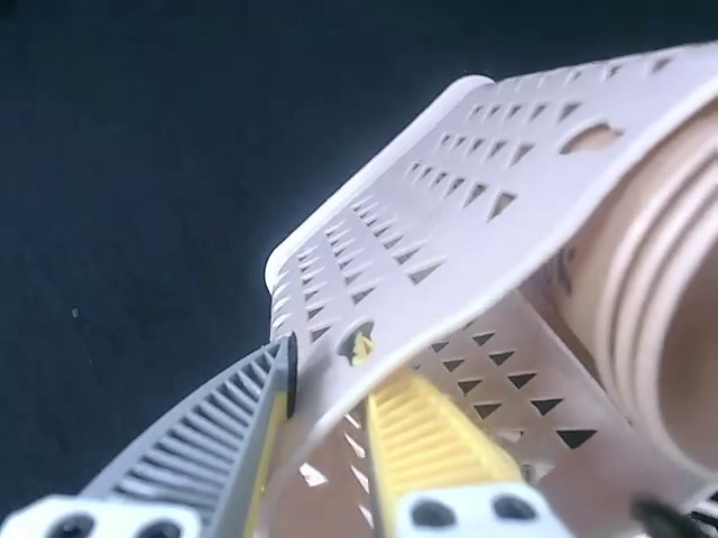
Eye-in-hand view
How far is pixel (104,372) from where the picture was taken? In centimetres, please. 31.0 cm
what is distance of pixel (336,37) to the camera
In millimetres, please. 306 mm
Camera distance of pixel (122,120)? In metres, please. 0.318 m
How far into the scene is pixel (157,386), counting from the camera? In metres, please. 0.306 m
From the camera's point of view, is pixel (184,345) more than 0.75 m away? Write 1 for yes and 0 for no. 0
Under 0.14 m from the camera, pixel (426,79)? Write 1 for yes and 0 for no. 0
